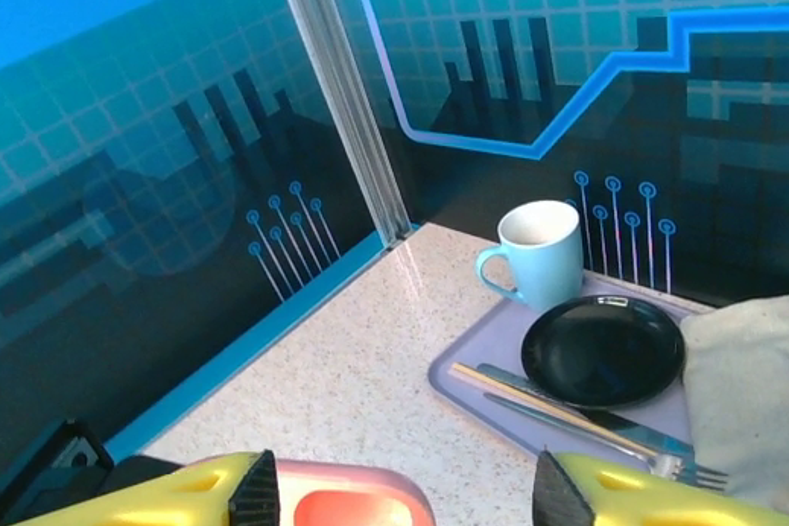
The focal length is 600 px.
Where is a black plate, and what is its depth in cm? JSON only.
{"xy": [602, 350], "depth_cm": 58.0}
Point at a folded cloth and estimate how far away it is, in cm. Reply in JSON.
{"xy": [751, 385], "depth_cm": 48.3}
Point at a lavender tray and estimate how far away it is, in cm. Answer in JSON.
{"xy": [473, 380], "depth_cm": 60.7}
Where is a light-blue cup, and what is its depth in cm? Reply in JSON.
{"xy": [538, 253], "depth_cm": 59.8}
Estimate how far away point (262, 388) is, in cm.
70.6
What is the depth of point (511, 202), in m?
0.737
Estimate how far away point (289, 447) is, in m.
0.619
